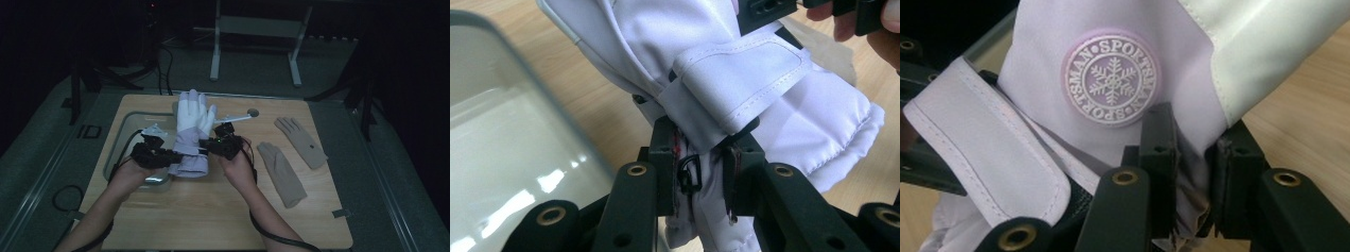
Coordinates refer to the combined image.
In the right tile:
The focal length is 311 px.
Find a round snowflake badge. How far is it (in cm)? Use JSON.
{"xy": [1111, 79], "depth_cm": 9.4}
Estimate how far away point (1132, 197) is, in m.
0.064
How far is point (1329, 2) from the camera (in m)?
0.082
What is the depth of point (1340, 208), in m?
0.216
